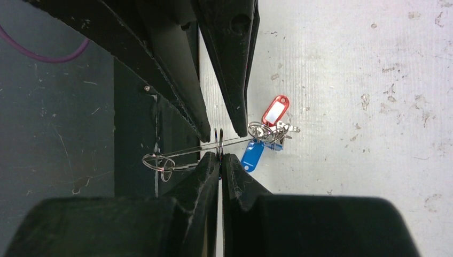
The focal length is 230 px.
1. Sideways, where's the red tag at 275,111 compared to the fingertips in cm? Reply in plain English.
The lateral shift required before the jaws line up with the red tag at 275,111 is 7.4 cm to the right.
2. The blue tag at 255,147: how far in front of the fingers, along the direction the hand points in cm? Reply in plain English.
The fingertips would come level with the blue tag at 255,147 after a forward move of 10.6 cm.
3. What's the approach distance from the fingertips to the red tag at 275,111 in cm? Reply in plain English.
Looking down the gripper's axis, the fingertips are behind the red tag at 275,111 by 14.3 cm.
4. Which way, and how far, should the hand shift sideways to be centered on the blue tag at 255,147 in cm? Reply in plain English.
In the left-right direction, the blue tag at 255,147 is displaced from the claw by 4.6 cm to the right.
